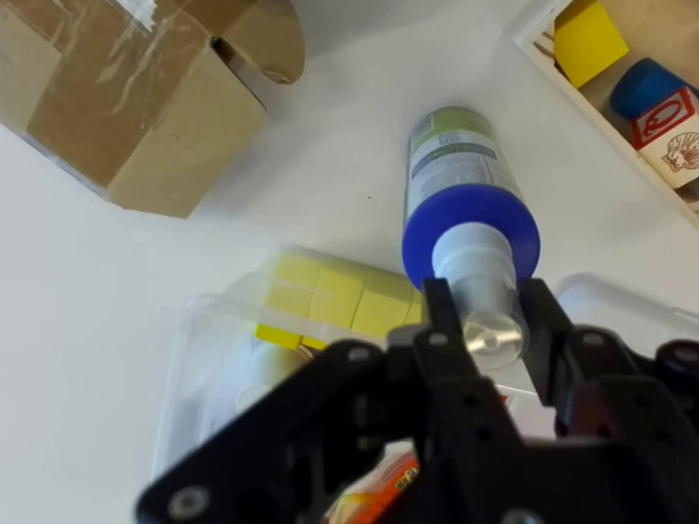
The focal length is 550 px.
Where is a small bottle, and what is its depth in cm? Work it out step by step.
Position in the image: (472, 242)
Edge pixels: (403, 234), (539, 242)
Size in the image = √((539 - 403)² + (242 - 234)²) = 136 px
True size ≈ 4.9 cm
Distance = focal length × true size / size in the image = 550 × 4.9 / 136 = 19.8 cm
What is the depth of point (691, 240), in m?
0.34
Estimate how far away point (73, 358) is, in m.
0.43
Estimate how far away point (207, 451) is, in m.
0.09
